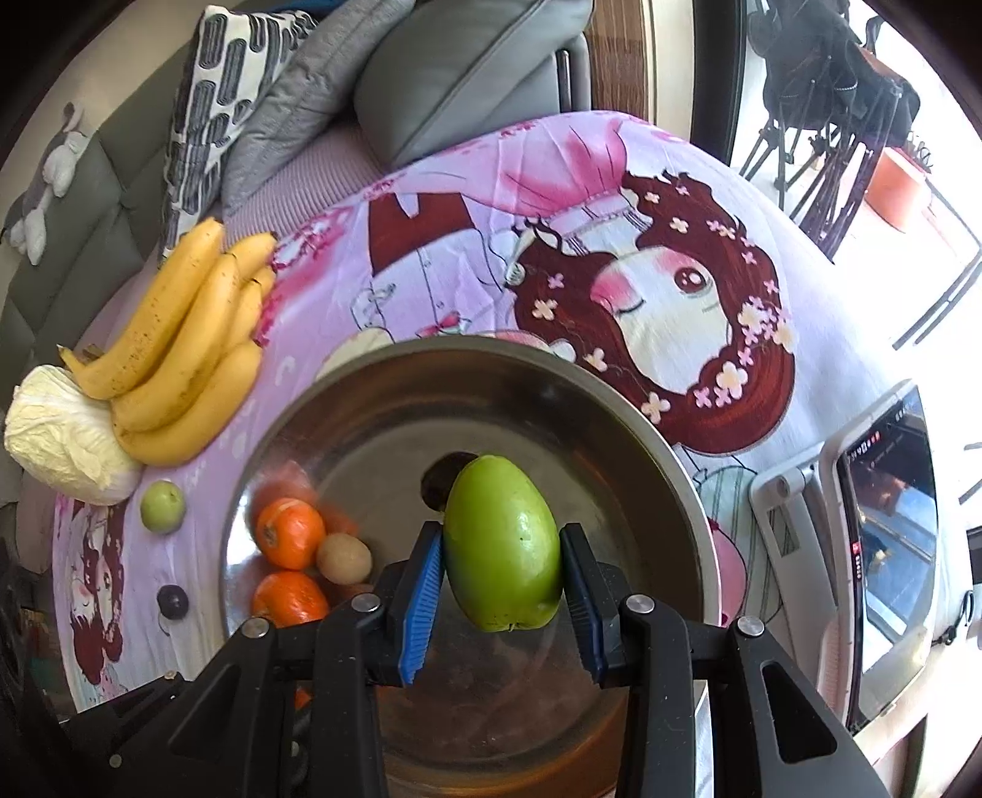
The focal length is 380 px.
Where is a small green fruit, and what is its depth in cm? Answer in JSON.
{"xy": [499, 527], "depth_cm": 10.2}
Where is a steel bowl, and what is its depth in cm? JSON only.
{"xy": [499, 713], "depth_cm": 13.5}
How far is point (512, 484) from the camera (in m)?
0.112
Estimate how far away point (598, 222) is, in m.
0.207
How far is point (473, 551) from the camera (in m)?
0.101
